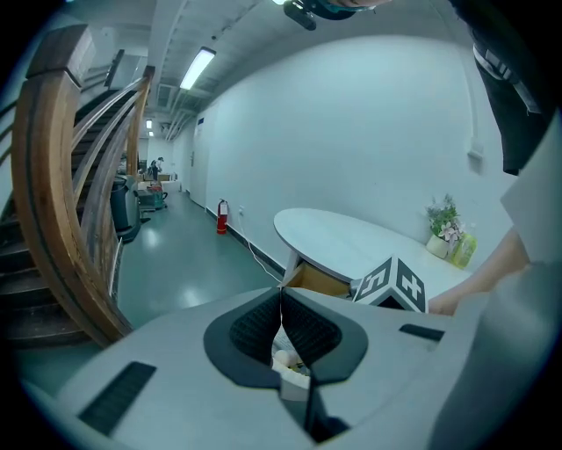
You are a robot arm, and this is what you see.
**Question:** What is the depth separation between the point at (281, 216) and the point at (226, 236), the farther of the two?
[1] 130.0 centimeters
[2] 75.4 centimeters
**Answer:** 1

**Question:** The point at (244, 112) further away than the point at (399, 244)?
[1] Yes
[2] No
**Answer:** 1

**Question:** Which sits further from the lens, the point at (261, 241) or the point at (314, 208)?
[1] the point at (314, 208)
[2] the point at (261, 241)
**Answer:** 2

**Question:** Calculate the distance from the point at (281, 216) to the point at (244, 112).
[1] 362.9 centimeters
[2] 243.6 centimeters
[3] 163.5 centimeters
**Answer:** 3

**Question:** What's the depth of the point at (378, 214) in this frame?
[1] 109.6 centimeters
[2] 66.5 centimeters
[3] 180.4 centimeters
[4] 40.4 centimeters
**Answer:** 2

